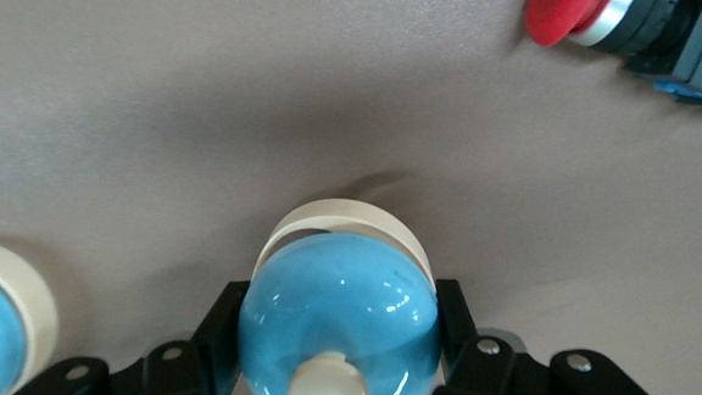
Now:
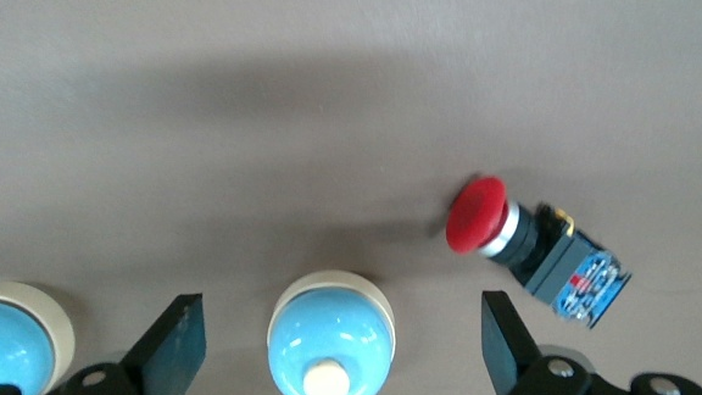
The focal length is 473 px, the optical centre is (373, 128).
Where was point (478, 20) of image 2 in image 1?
out of view
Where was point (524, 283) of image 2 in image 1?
[669, 71]
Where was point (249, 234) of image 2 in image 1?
[248, 108]
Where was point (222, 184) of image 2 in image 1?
[197, 43]
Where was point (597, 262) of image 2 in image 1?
out of view
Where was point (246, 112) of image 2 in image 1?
out of view
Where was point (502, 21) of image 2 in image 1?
out of view
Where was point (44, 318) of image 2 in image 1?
[0, 276]
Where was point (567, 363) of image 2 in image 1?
on the gripper
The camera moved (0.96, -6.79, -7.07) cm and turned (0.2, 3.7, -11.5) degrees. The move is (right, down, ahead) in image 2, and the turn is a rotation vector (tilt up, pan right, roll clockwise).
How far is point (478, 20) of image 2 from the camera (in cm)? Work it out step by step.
Same point in image 1: out of view, so can't triangulate
Estimated depth ≈ 21.6 cm
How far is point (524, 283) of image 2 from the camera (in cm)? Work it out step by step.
Same point in image 1: (669, 71)
Lens distortion: small
Corrected for the turn = (669, 71) rotated by (-0.2, -3.7, 11.5) degrees = (633, 130)
Parallax in y = 130 − 283 = -153 px
Pixels from centre = 130 − 128 = 2 px
Depth = (focal length × move down − pixels from centre × move ahead) ÷ parallax = (473 × (-6.79) − 2 × (-7.07)) ÷ (-153) = (-3211.67 − (-14.14)) ÷ (-153) = -3197.53 ÷ (-153) = 20.9 cm
